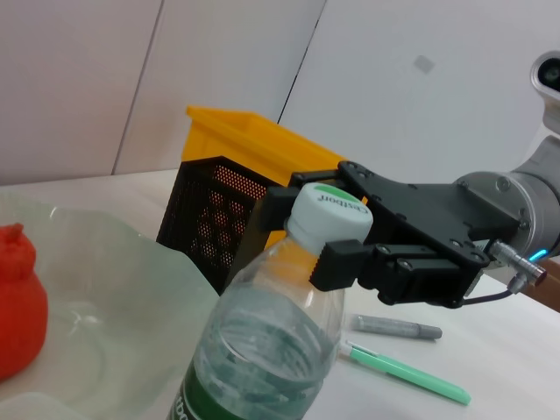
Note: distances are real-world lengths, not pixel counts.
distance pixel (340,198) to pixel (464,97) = 28.6 inches.
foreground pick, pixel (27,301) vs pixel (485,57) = Pixel (27,301).
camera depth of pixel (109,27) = 21.3 inches.
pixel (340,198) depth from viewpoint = 8.9 inches.
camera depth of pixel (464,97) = 34.4 inches.
